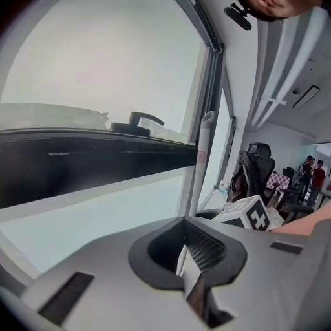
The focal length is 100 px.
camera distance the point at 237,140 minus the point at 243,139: -1.1 feet
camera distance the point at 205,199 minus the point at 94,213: 4.4 feet
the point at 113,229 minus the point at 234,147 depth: -6.7 feet
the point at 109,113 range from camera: 0.7 feet
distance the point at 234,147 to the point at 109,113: 9.9 feet
